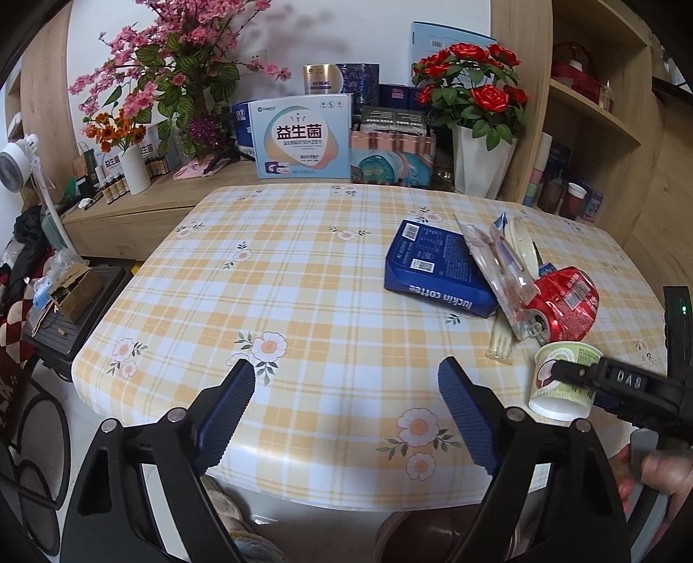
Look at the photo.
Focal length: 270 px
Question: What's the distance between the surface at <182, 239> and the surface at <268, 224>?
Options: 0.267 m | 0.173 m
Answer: 0.173 m

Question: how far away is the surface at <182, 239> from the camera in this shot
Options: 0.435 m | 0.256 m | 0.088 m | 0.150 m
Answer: 0.435 m

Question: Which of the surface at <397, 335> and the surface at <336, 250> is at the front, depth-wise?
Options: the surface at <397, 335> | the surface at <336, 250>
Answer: the surface at <397, 335>

